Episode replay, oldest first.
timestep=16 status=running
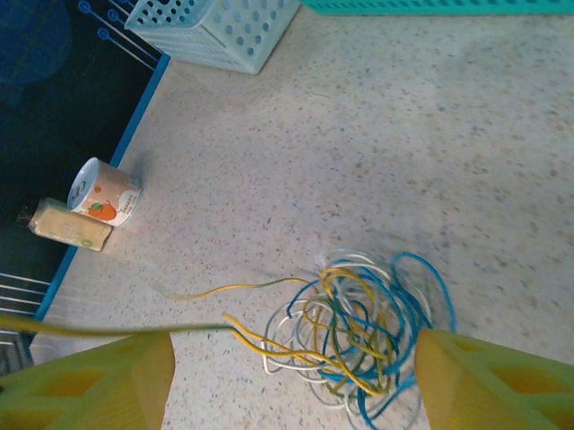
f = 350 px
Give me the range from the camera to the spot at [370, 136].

Approximately 25.0 cm

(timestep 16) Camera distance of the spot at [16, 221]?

Approximately 41.7 cm

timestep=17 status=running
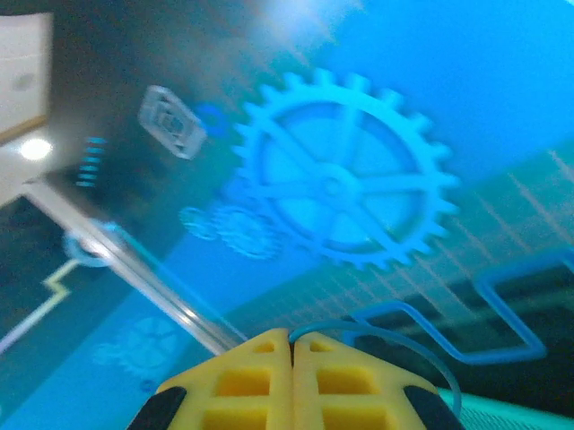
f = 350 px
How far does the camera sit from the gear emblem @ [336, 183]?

Approximately 44.0 cm

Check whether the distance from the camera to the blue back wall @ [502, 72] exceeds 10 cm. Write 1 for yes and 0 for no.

1

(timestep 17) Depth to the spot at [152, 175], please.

Approximately 61.1 cm

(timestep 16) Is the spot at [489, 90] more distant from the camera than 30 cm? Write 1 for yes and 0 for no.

0

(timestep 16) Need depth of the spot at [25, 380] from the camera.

Approximately 6.6 cm

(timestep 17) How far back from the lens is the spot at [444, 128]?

Approximately 33.5 cm

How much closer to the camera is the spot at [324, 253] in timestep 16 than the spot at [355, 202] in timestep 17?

20.5 cm

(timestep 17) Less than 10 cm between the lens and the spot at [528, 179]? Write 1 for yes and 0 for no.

0

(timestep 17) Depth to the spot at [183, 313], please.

Approximately 87.4 cm

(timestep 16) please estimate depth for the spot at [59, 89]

Approximately 56.1 cm

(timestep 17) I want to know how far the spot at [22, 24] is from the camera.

Approximately 195.1 cm

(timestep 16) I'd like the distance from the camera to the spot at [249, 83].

Approximately 38.7 cm

